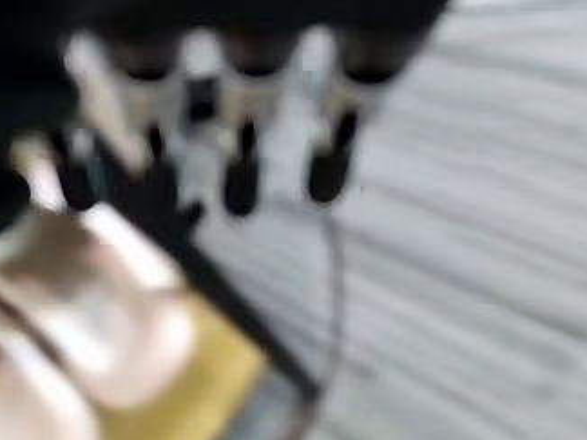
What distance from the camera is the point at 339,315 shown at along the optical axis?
709 mm

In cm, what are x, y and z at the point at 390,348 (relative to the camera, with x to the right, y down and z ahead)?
(11.2, 15.0, 66.5)

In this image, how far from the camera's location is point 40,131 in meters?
0.067

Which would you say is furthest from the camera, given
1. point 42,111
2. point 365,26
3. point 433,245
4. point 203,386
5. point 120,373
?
point 433,245

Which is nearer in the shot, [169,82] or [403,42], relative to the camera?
[403,42]

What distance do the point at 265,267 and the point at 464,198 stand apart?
0.265 meters

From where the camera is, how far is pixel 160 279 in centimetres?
38.1

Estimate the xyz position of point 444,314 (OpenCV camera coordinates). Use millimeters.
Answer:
(172, 110, 671)

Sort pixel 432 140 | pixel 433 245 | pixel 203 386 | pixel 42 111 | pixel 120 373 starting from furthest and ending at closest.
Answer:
1. pixel 432 140
2. pixel 433 245
3. pixel 203 386
4. pixel 120 373
5. pixel 42 111

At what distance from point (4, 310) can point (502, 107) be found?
676 mm

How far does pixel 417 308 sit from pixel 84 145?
590 mm

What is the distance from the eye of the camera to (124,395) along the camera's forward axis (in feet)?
1.126

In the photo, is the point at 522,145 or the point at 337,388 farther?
the point at 522,145

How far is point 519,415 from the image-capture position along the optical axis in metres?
0.586

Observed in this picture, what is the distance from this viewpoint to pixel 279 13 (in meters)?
0.093

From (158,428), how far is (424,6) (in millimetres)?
547

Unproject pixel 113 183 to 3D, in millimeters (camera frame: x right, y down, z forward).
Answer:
(-98, -20, 307)

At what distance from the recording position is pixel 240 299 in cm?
42.8

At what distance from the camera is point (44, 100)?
0.063m

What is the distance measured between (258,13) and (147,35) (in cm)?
2.2

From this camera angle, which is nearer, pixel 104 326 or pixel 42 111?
pixel 42 111

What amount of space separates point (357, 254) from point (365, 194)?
0.097 meters

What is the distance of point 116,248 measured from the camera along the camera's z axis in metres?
0.398
